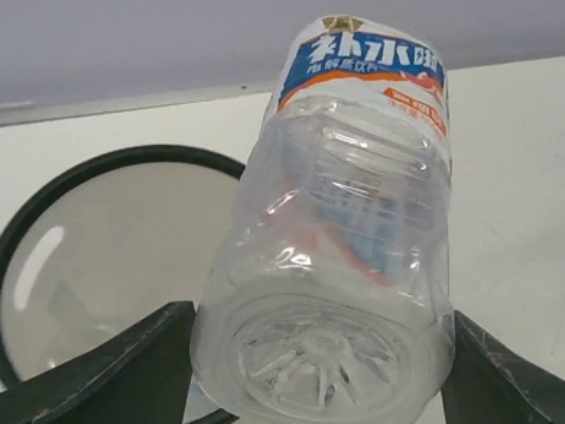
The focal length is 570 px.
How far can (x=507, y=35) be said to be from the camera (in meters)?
0.788

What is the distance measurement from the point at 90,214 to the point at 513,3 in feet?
2.025

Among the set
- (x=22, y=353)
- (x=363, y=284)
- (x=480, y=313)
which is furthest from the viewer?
(x=480, y=313)

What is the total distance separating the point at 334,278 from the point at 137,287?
0.366 m

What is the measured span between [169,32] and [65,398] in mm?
663

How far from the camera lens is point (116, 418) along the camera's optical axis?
9.5cm

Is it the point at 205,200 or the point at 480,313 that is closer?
the point at 205,200

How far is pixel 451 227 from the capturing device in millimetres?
647

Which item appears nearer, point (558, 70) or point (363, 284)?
point (363, 284)

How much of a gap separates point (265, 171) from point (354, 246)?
3.8 centimetres

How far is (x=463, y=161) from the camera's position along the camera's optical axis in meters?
0.698

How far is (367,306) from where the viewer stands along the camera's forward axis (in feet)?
0.407

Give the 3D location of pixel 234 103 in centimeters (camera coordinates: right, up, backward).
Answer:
(-5.9, 13.8, -75.0)

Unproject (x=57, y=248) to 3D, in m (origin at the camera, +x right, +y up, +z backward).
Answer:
(-0.152, -0.025, -0.398)

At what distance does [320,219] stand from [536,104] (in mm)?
712

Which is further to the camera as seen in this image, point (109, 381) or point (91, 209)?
point (91, 209)

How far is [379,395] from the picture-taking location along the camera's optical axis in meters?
0.135

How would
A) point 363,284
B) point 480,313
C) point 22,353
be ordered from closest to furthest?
point 363,284
point 22,353
point 480,313

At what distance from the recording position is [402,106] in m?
0.166

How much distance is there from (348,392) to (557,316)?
534 mm

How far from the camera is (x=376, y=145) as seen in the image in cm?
15.6

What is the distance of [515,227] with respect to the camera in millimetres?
645

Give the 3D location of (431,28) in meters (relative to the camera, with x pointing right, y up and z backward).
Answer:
(0.198, 0.243, -0.756)
